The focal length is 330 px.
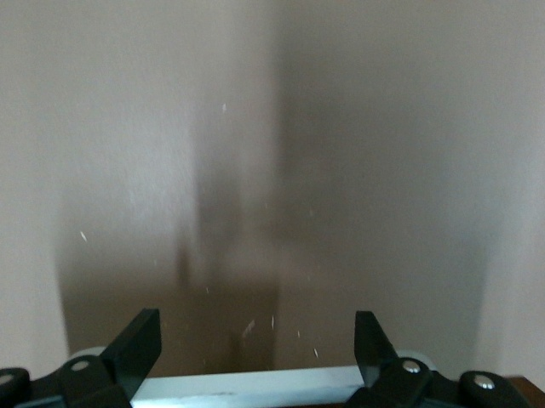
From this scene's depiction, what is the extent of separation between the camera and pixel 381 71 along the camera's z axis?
0.249 metres

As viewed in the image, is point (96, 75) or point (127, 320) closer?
point (96, 75)

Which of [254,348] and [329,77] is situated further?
[254,348]

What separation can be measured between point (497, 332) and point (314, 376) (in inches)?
10.10

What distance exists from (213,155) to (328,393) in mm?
176

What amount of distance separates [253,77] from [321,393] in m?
0.205

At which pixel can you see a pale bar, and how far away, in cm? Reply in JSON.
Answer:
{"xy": [247, 388], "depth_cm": 13.4}

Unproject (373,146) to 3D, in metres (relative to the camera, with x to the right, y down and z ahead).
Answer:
(0.078, -0.048, 0.260)

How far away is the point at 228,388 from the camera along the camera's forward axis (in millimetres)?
132

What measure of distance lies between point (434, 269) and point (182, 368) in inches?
9.22

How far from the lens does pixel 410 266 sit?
28.4 centimetres

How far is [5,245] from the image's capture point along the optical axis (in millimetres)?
246

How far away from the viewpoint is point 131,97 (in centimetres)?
23.5

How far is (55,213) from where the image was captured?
0.804 feet

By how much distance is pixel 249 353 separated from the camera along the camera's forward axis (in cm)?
28.4

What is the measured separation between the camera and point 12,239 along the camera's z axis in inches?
9.66

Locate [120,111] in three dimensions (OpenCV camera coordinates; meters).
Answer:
(-0.111, -0.069, 0.236)
